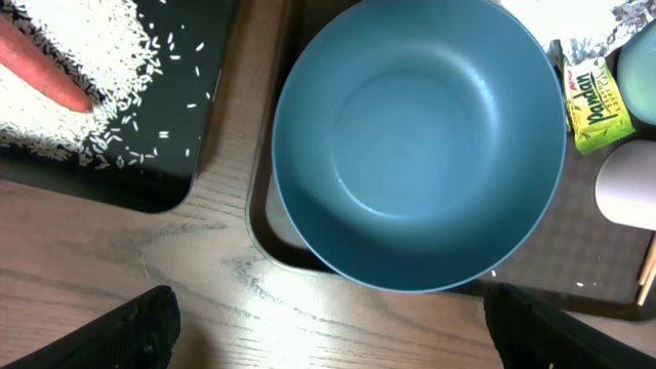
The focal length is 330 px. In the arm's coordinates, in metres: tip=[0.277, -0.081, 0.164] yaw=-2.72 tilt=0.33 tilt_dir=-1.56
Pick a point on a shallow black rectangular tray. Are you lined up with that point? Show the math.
Shallow black rectangular tray: at (584, 250)
Spot straight below the gripper: (302, 202)
Gap right in the image: about 0.260 m
Gap up in the image: about -0.056 m
Image right, in the arm's axes = (cos(yaw), sin(yaw)) = (cos(-2.72), sin(-2.72)) = (-0.912, -0.409)
Image up, in the arm's axes = (-sin(yaw), cos(yaw)) = (0.409, -0.912)
Move = gap right * image right + gap up * image up = 0.260 * (-0.912, -0.409) + (-0.056) * (0.409, -0.912) = (-0.260, -0.055) m
Goal = tip + move = (0.277, -0.081) + (-0.260, -0.055) = (0.017, -0.136) m
Distance to move = sqrt((-0.260)^2 + (-0.055)^2) = 0.266 m
Lined up (within 0.02 m)? 0.266 >= 0.02, so no
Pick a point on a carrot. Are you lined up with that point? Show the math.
Carrot: at (24, 59)
Spot straight below the gripper: (302, 202)
Gap right in the image: about -0.174 m
Gap up in the image: about 0.091 m
Image right, in the arm's axes = (cos(yaw), sin(yaw)) = (cos(-2.72), sin(-2.72)) = (-0.912, -0.409)
Image up, in the arm's axes = (-sin(yaw), cos(yaw)) = (0.409, -0.912)
Move = gap right * image right + gap up * image up = -0.174 * (-0.912, -0.409) + 0.091 * (0.409, -0.912) = (0.196, -0.012) m
Goal = tip + move = (0.277, -0.081) + (0.196, -0.012) = (0.473, -0.093) m
Distance to move = sqrt(0.196^2 + (-0.012)^2) = 0.196 m
Lined up (within 0.02 m)? 0.196 >= 0.02, so no
